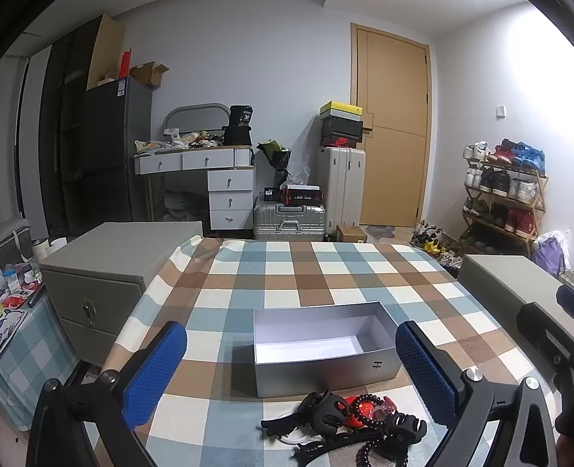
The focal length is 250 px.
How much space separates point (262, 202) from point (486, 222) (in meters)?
1.575

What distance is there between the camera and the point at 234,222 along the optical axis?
1863 mm

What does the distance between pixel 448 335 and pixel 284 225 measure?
1349mm

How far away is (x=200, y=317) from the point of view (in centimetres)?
37.6

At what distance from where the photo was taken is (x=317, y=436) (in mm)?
189

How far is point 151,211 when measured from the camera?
6.248ft

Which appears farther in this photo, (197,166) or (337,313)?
(197,166)

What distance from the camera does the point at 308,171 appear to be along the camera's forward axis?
6.237 ft

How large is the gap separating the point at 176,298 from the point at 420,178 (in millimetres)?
2582

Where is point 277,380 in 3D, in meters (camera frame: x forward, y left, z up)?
(0.231, 0.011, -0.158)

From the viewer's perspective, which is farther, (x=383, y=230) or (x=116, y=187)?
(x=383, y=230)

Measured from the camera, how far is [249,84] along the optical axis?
191.4 centimetres

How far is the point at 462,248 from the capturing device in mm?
1563

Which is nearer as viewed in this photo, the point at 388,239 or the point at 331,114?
the point at 331,114

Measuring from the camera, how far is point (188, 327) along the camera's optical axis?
1.146ft

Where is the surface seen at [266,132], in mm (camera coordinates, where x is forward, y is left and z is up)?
(2078, 189, 912)

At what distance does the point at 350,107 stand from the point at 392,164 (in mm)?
846

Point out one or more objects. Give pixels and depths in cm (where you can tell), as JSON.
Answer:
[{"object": "checked tablecloth", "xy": [290, 277], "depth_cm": 52.3}, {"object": "shoe rack", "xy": [502, 197]}]
